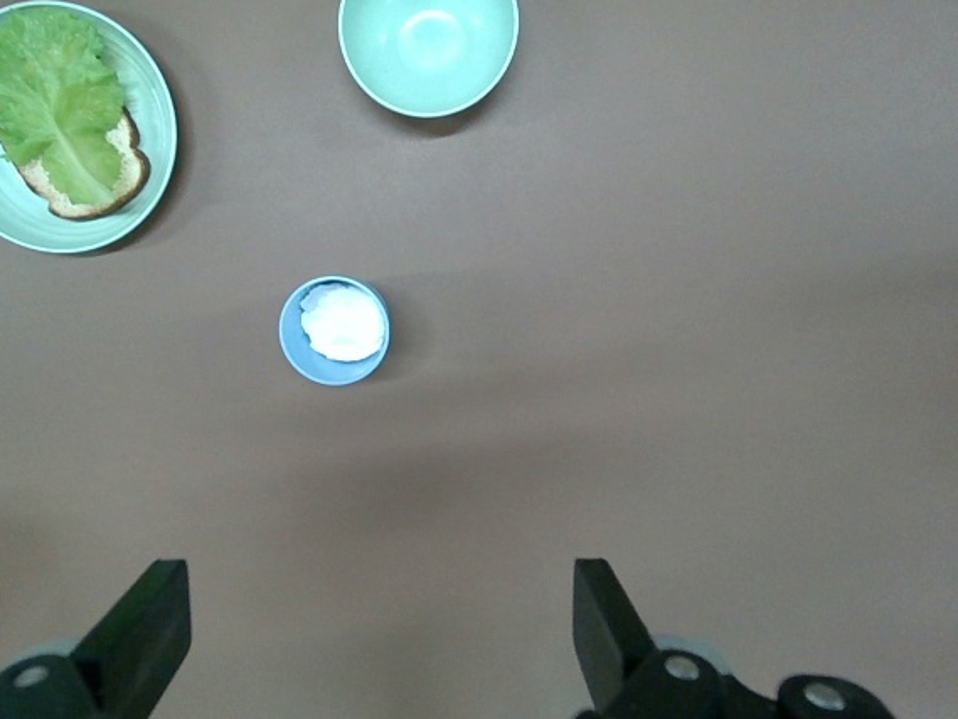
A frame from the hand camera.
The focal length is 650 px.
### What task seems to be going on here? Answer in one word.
Sandwich-making

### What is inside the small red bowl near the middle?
The small bowl is blue, with something white inside.

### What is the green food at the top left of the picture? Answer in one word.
Lettuce

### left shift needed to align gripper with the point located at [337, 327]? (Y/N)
Y.

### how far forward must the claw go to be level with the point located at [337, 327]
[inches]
The forward distance from the fingertips along the approach axis to the point located at [337, 327] is 14.5 inches.

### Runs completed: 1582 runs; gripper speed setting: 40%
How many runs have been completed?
1582 runs have been completed.

